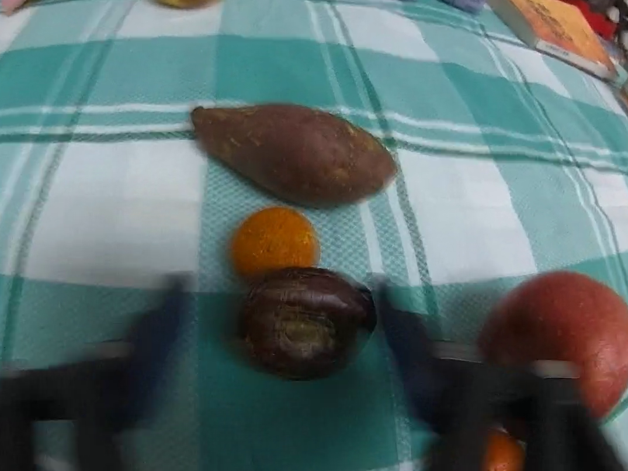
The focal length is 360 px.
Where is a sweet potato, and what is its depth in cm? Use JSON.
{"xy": [294, 152], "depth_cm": 13.8}
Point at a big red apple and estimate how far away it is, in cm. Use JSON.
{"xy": [568, 337], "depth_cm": 7.6}
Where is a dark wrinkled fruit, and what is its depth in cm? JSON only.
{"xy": [305, 323], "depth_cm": 10.2}
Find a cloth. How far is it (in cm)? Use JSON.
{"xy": [486, 127], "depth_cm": 21.3}
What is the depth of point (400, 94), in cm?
21.8
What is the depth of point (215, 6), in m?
0.262
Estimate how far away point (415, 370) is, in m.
0.078
